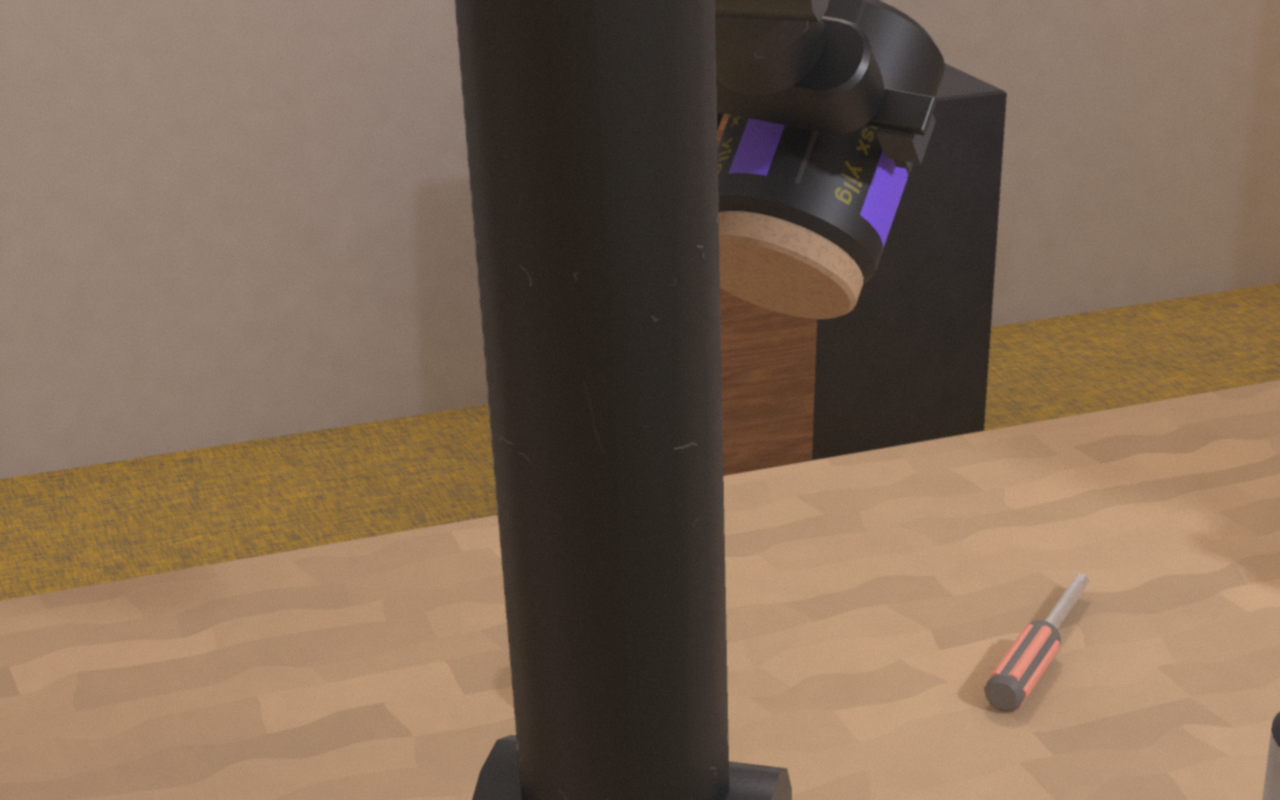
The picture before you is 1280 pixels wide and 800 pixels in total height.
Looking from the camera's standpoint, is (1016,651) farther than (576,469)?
Yes

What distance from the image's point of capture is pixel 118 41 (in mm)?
3556

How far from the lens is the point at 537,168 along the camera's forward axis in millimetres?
618

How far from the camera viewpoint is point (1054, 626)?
52.19 inches

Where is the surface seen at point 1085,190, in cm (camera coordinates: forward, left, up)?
(436.5, -83.2, 39.1)

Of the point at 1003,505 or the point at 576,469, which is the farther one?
the point at 1003,505

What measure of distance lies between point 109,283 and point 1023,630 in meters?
2.61

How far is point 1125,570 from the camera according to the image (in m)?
1.44

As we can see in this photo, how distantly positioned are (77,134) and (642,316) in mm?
3087

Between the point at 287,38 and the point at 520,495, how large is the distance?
3.08 meters

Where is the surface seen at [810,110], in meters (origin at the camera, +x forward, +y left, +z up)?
(0.999, -0.073, 0.124)

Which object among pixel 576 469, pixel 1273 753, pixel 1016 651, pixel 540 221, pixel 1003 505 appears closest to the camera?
pixel 540 221

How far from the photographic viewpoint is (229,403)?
384.1 centimetres

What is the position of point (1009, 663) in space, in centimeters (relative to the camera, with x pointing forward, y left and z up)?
(128.2, -20.3, -14.5)

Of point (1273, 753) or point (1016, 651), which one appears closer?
point (1273, 753)

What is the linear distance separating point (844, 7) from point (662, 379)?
0.45 m

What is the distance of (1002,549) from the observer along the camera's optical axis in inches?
57.61

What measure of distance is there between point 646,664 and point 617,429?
87 millimetres

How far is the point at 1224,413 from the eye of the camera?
166.9 centimetres

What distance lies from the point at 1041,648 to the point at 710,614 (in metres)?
0.62

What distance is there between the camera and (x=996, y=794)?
120.0 cm

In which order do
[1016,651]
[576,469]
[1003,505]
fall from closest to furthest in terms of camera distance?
[576,469] < [1016,651] < [1003,505]

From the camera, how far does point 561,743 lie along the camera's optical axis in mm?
731
